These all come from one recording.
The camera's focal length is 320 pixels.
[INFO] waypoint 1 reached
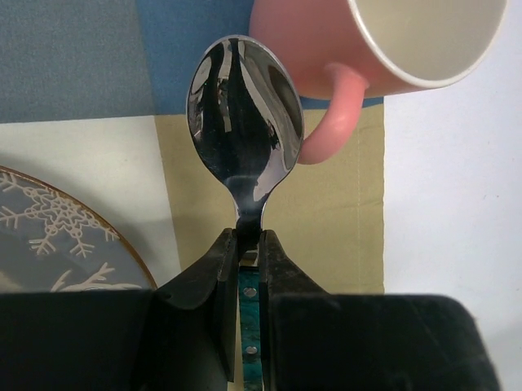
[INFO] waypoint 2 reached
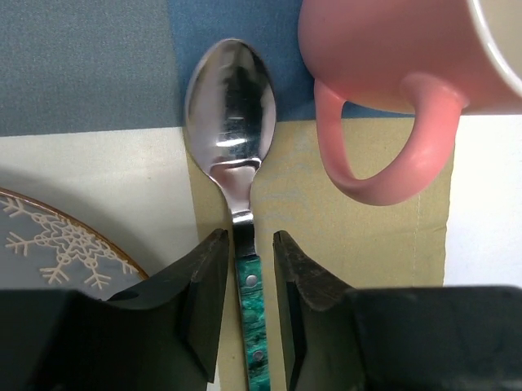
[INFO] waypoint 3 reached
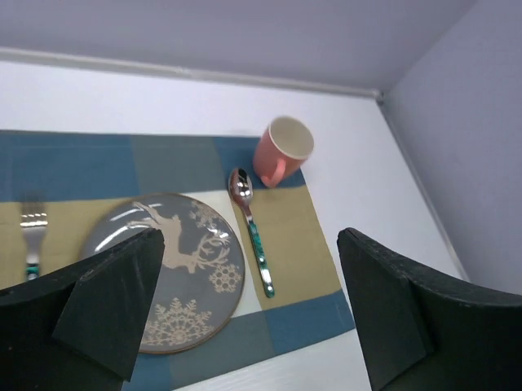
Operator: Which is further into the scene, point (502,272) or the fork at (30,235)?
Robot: point (502,272)
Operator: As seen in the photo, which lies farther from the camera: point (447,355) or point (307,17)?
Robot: point (307,17)
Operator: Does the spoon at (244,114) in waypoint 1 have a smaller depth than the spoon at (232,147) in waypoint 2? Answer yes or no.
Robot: yes
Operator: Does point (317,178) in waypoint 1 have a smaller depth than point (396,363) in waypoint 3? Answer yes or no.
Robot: no
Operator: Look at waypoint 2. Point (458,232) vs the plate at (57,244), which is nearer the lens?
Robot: plate at (57,244)
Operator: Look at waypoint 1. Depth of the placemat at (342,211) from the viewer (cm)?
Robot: 22.4
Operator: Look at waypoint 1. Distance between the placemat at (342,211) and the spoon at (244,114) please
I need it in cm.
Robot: 13.3
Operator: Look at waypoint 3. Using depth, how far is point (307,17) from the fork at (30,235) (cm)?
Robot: 56.4
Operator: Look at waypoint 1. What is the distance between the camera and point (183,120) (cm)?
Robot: 17.1
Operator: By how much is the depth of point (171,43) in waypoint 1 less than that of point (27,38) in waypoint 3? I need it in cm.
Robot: 33.1
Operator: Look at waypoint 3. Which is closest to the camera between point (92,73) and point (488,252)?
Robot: point (92,73)
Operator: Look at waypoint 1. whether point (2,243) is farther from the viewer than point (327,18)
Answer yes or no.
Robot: yes
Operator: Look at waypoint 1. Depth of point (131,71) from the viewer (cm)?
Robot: 15.7
